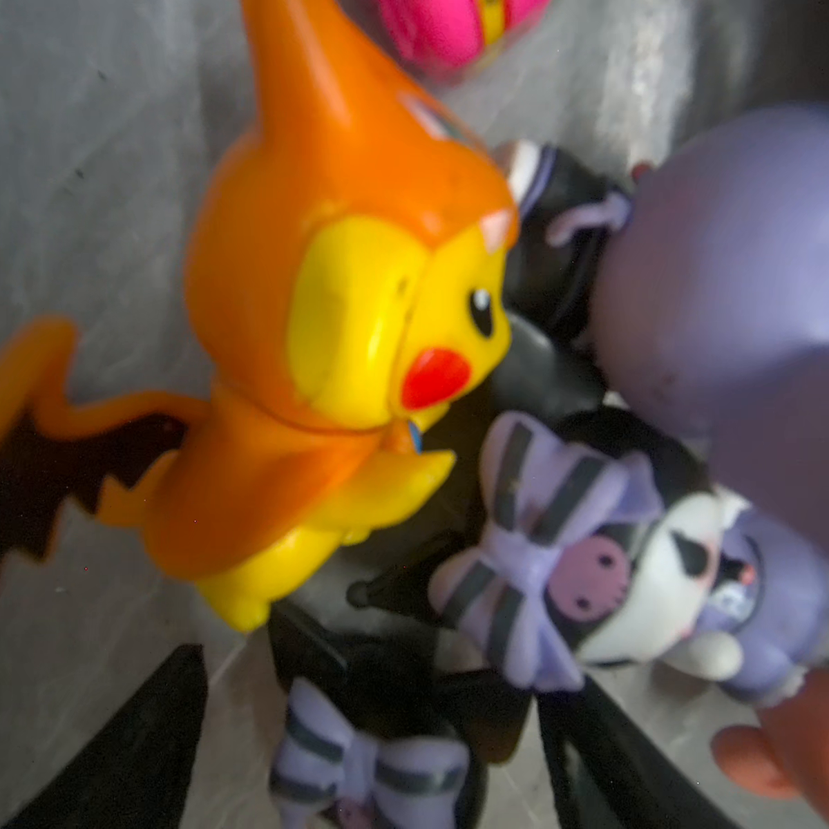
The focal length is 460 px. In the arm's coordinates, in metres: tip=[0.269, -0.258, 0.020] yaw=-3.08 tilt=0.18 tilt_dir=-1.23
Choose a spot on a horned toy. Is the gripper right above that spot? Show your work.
Horned toy: pixel (357, 761)
Spot straight below the gripper: (374, 669)
Gap right in the image ≈ -0.001 m
Gap up in the image ≈ 0.004 m
Image right, in the arm's axes = (cos(yaw), sin(yaw)) = (cos(-3.08), sin(-3.08)) = (-0.998, -0.062)
Image up, in the arm's axes = (-sin(yaw), cos(yaw)) = (0.062, -0.998)
Move = gap right × image right + gap up × image up = -0.001 × (-0.998, -0.062) + 0.004 × (0.062, -0.998) = (0.001, -0.004) m
Goal = tip + move = (0.269, -0.258) + (0.001, -0.004) = (0.270, -0.262) m
Distance to move = √(0.001² + (-0.004)²) = 0.004 m
Lined up (within 0.02 m)? 0.004 < 0.02, so yes
